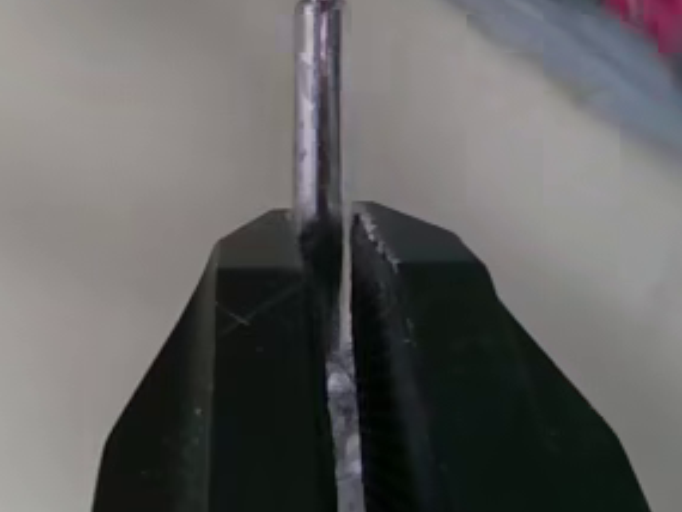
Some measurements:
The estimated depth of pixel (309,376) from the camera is 2.7 in.
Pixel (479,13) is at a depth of 7.4 in.
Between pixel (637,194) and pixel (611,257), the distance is 0.6 in.
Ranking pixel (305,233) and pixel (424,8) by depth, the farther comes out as pixel (424,8).
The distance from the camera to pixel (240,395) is 2.6 in.
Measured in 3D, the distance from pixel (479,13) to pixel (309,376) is 5.3 in.
